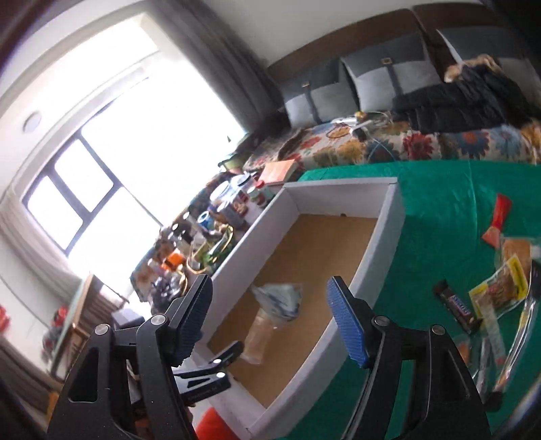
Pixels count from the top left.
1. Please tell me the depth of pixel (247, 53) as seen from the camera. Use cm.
Around 131.4 cm.
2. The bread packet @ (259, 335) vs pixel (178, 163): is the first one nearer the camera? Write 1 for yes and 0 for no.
1
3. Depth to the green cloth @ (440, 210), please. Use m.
Roughly 0.321 m.
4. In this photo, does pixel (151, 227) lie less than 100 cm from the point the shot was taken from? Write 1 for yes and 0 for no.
0
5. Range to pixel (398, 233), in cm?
Maybe 34.2 cm.
